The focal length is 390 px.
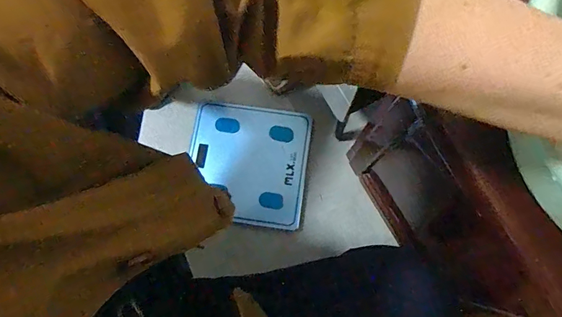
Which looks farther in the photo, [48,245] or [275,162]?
[275,162]

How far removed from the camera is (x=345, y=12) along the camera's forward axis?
19.5cm

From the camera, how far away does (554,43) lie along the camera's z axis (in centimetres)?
18.2

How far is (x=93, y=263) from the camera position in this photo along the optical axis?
0.571 ft

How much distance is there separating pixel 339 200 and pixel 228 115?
32.9cm

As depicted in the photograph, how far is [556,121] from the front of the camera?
0.195 m

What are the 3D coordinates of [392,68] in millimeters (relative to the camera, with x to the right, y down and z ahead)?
(59, -48, 206)

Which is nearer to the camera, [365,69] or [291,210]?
[365,69]

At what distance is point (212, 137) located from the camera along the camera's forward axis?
91.8 cm

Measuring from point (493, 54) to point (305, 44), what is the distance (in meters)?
0.092

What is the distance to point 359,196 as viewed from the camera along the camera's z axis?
2.931ft

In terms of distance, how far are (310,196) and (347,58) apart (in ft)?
2.349

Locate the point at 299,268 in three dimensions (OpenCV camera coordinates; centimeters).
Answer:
(2.4, 13.9, 49.4)

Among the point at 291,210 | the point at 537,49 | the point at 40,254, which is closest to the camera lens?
the point at 40,254

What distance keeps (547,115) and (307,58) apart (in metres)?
0.124

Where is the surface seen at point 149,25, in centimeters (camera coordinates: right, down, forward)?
(-5.6, -5.7, 16.6)

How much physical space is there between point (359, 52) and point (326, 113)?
2.370 feet

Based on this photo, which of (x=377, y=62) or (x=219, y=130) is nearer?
(x=377, y=62)

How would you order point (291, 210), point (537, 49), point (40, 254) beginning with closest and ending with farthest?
point (40, 254) < point (537, 49) < point (291, 210)

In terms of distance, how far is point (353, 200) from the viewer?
0.894 metres

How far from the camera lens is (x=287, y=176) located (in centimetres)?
89.6

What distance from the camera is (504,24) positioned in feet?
0.609

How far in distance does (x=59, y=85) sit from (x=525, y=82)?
21.2 cm
